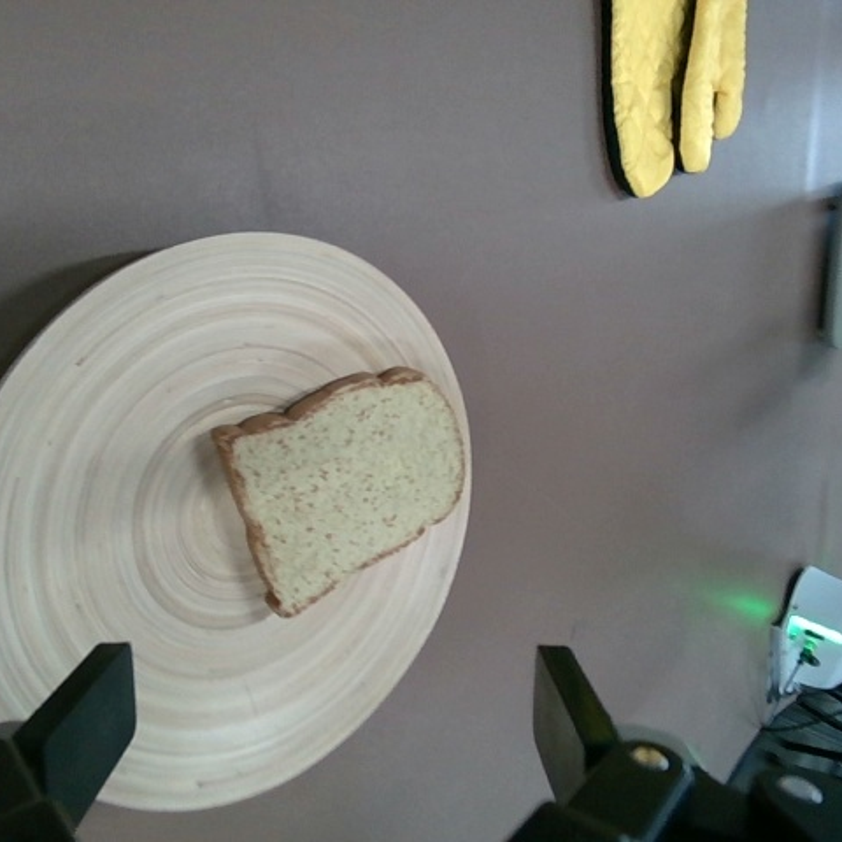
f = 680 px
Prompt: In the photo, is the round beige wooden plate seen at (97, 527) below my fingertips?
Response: no

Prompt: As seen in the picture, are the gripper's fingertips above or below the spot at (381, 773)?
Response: above

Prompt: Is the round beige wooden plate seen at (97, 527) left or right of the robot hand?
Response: left

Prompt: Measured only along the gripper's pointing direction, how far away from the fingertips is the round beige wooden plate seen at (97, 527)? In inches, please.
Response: 6.6 inches

